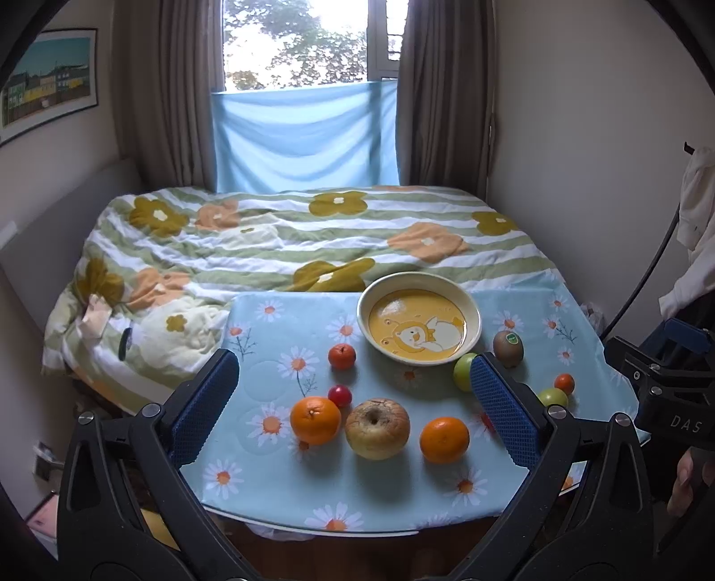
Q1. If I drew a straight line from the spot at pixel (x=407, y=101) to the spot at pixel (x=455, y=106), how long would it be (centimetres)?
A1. 26.9 centimetres

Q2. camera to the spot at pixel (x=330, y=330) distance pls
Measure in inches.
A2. 17.3 inches

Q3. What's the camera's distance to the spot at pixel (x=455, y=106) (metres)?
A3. 1.253 metres

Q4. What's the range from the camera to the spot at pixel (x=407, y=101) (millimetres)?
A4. 1264 millimetres

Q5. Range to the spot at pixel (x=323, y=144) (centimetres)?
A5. 150.4 centimetres

